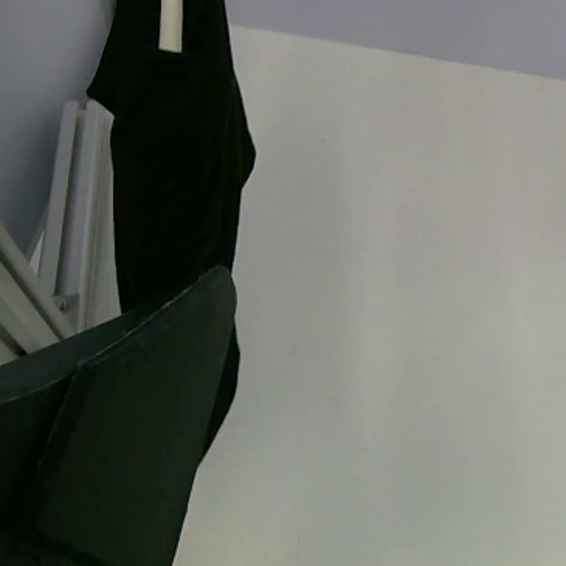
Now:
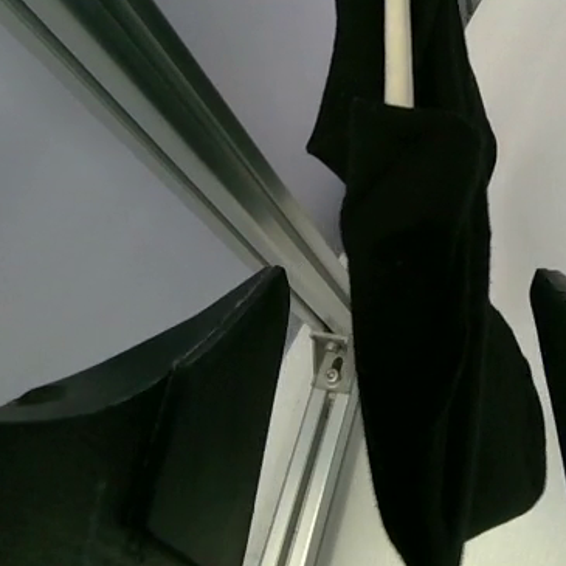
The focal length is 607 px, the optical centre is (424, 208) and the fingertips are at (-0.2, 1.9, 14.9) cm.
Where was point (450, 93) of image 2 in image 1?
[215, 50]
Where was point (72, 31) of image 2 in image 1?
out of view
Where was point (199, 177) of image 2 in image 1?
out of view
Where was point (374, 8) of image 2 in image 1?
out of view
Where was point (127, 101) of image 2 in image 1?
out of view
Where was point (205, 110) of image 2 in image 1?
out of view
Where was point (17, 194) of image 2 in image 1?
out of view
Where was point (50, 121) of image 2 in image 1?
out of view
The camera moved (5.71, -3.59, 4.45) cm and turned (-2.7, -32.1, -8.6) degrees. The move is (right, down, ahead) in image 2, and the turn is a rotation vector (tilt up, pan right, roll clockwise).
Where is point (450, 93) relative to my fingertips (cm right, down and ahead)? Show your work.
In image 1: (215, 50)
Lens distortion: small
Corrected for the turn = (215, 50) rotated by (2.7, 32.1, 8.6) degrees = (592, 18)
Disparity in x = 592 − 450 = 142 px
Pixels from centre = 592 − 424 = 168 px
Depth = (focal length × move right − pixels from centre × move ahead) ÷ disparity = (607 × 5.71 − 168 × 4.45) ÷ 142 = (3465.97 − 747.6) ÷ 142 = 2718.37 ÷ 142 = 19.1 cm
Right of the camera = (x − centre x) × depth ÷ focal length = (450 − 424) × 19.1 ÷ 607 = 0.8 cm
Down from the camera = (y − centre y) × depth ÷ focal length = (93 − 208) × 19.1 ÷ 607 = -3.6 cm
Offset = (right, down, depth) − fingertips = (0.8, -3.6, 19.1) − (-0.2, 1.9, 14.9) = (1.0, -5.5, 4.2) cm
Between the fingers? no
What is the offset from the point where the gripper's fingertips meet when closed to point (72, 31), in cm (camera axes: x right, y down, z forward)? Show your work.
In image 1: out of view, so can't triangulate
Depth ≈ 22.5 cm
Right of the camera ≈ -13.2 cm
Down from the camera ≈ -6.7 cm
Offset = (right, down, depth) − fingertips = (-13.2, -6.7, 22.5) − (-0.2, 1.9, 14.9) = (-13.0, -8.6, 7.6) cm
Between the fingers? no
